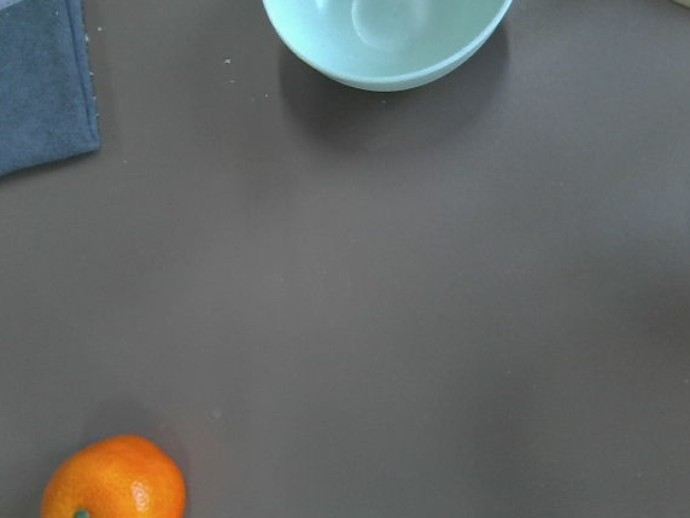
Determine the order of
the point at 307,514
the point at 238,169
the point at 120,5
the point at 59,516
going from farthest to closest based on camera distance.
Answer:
1. the point at 120,5
2. the point at 238,169
3. the point at 307,514
4. the point at 59,516

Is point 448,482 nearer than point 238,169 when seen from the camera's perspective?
Yes

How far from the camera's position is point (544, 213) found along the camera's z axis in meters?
0.31

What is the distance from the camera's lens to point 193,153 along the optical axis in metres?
0.35

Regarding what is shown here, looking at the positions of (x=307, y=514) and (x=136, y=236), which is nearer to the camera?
(x=307, y=514)

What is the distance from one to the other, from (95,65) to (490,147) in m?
0.27

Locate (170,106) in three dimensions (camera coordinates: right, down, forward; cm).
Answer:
(-11.3, -9.8, 35.9)

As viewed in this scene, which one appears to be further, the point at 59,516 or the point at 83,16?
the point at 83,16

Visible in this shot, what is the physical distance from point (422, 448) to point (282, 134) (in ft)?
0.66

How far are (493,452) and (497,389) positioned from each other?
34mm

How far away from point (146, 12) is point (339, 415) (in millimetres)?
288

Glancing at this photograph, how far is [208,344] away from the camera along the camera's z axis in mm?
341

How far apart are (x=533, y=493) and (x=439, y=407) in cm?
6.5

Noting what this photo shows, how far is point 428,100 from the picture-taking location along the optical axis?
326 mm

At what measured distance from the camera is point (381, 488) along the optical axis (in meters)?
0.31

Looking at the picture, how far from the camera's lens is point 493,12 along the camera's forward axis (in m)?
0.28

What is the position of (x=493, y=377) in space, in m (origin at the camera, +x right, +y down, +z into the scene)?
(0.082, 0.065, 0.307)

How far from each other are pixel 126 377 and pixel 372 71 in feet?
0.78

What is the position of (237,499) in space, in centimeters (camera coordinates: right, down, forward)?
(-6.4, 14.2, 32.9)

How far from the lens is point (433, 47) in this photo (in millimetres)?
312

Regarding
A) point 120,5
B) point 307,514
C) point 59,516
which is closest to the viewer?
point 59,516

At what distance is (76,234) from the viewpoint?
365mm

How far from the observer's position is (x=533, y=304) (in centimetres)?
30.6
